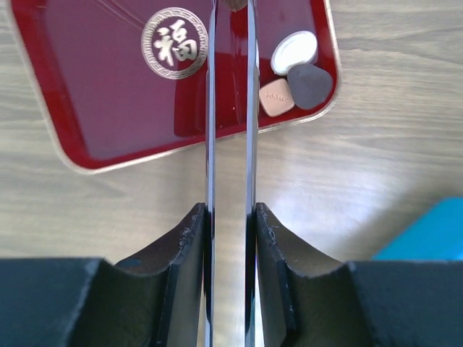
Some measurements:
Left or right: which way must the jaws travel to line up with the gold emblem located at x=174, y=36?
Left, no doubt.
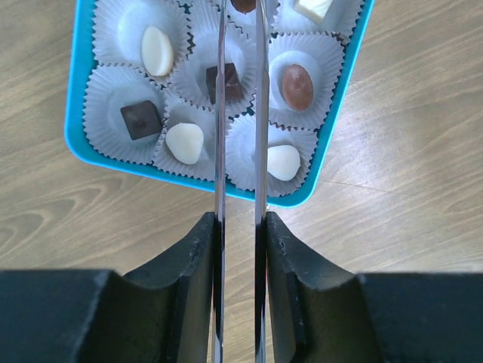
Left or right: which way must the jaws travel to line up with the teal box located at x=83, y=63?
Left, no doubt.
